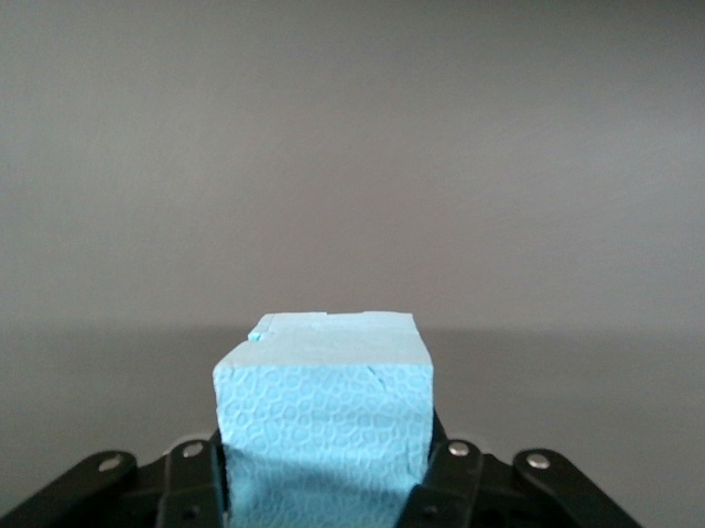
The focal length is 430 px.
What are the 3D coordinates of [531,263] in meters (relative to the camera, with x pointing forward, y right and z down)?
(0.294, 0.122, -0.002)

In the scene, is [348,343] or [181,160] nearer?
[348,343]

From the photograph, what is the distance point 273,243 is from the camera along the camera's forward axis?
0.956 feet

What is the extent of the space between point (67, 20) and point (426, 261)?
0.290 metres

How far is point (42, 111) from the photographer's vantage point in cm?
28.5

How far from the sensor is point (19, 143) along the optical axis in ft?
0.938

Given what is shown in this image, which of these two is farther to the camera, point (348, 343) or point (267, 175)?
point (267, 175)

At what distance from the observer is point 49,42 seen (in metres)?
0.282

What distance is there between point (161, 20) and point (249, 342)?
0.849 ft

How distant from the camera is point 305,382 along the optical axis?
10.9 cm

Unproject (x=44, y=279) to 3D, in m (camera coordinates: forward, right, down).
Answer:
(0.292, -0.215, 0.010)

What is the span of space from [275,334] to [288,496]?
1.93 inches

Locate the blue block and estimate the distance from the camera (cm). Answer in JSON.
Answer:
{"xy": [323, 425], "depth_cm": 11.0}

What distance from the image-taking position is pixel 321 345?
0.421ft

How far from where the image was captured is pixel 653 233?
0.293m

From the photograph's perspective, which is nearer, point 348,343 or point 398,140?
point 348,343

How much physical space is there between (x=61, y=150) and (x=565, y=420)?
0.397 metres

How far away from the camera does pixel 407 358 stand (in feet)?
0.377
